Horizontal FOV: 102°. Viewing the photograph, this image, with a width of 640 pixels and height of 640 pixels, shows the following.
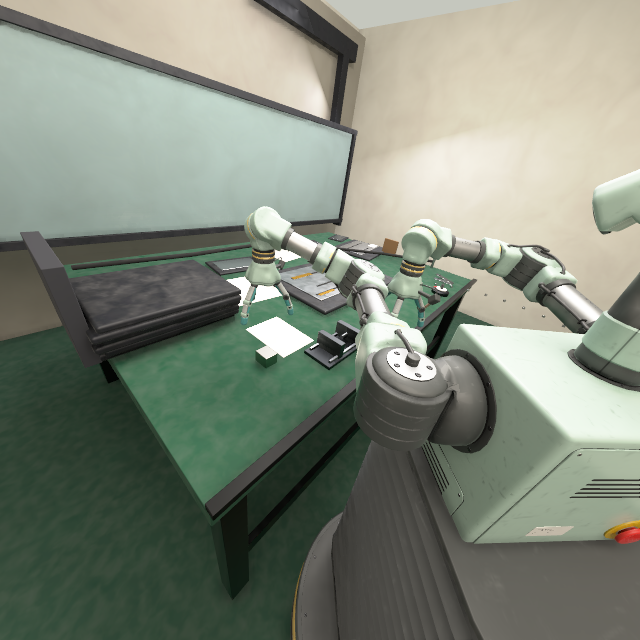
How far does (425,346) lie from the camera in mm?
353

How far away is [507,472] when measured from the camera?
252mm

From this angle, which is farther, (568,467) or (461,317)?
(461,317)

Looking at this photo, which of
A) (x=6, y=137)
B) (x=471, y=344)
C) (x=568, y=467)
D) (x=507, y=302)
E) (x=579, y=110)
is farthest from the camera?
(x=507, y=302)

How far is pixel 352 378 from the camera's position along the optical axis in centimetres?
84.8

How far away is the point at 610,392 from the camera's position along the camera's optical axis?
25.5 centimetres

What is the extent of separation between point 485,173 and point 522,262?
2714mm

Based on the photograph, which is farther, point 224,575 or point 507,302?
point 507,302

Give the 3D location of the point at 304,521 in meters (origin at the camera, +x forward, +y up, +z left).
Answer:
(1.114, -0.879, 0.068)

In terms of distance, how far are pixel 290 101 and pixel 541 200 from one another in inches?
102.79

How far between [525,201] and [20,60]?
11.544 ft

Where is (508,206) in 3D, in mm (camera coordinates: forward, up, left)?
(2579, 1146, -1903)

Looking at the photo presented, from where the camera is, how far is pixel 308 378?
0.820m

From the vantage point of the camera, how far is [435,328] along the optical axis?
2.745 m

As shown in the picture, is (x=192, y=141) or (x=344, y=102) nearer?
(x=192, y=141)

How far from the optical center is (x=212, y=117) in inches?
62.96

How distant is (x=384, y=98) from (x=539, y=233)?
2.295 m

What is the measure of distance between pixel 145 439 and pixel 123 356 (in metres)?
0.788

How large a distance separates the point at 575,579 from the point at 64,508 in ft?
5.245

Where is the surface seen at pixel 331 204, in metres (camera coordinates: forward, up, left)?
(2.772, 1.253, -0.125)

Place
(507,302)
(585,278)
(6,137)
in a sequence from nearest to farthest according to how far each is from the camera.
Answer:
1. (6,137)
2. (585,278)
3. (507,302)

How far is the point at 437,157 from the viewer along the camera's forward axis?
284.3cm

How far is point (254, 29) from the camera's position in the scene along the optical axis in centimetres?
206.7
